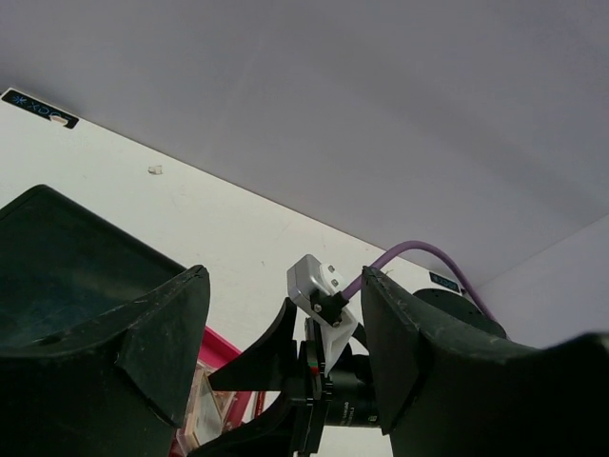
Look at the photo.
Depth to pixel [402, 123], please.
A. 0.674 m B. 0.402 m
A
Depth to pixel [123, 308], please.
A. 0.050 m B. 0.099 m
B
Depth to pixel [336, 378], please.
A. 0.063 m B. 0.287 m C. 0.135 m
B
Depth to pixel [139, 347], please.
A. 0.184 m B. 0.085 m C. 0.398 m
B
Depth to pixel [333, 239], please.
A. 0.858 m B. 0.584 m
A
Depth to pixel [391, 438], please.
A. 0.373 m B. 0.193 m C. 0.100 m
C
